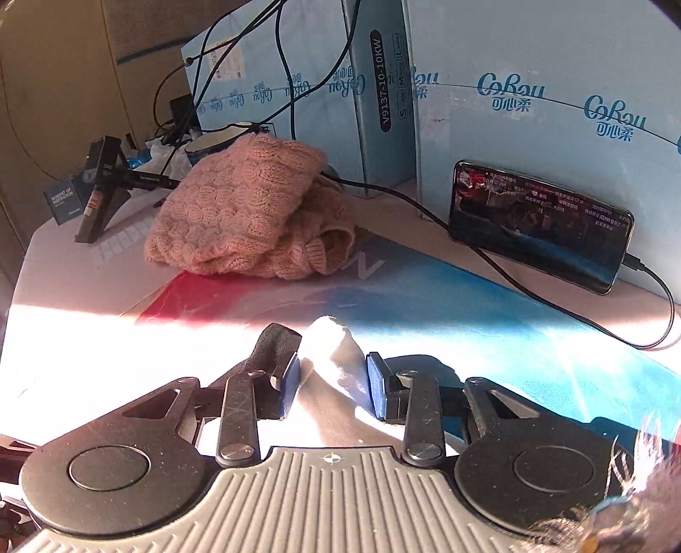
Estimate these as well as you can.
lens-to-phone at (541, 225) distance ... 19.1cm
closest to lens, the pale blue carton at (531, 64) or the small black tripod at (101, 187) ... The pale blue carton
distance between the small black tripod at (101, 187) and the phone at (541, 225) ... 56.4cm
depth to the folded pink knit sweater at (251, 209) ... 21.2cm
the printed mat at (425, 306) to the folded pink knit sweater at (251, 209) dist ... 13.8cm
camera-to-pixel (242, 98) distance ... 38.3cm
